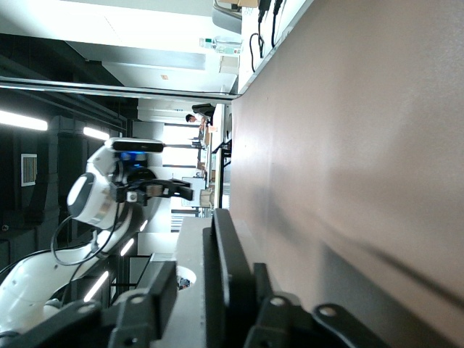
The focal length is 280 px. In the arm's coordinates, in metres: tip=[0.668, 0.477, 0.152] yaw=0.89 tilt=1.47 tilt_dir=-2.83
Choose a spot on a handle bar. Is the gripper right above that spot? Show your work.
Handle bar: at (225, 275)
Spot straight below the gripper: (442, 276)
Offset right in the picture: about 0.018 m (measured parallel to the ground, though from here the point appears left of the landing spot)
Offset up in the picture: about -0.001 m
Picture right, in the arm's axes = (cos(yaw), sin(yaw)) = (cos(0.89), sin(0.89)) = (0.629, 0.777)
Picture up, in the arm's axes = (-sin(yaw), cos(yaw)) = (-0.777, 0.629)
Move = offset right * picture right + offset up * picture up = 0.018 * (0.629, 0.777) + (-0.001) * (-0.777, 0.629) = (0.012, 0.013) m
Target = tip + move = (0.668, 0.477) + (0.012, 0.013) = (0.680, 0.490) m
Distance to move = sqrt(0.012^2 + 0.013^2) = 0.018 m
Lined up (within 0.02 m)? 0.018 < 0.02, so yes
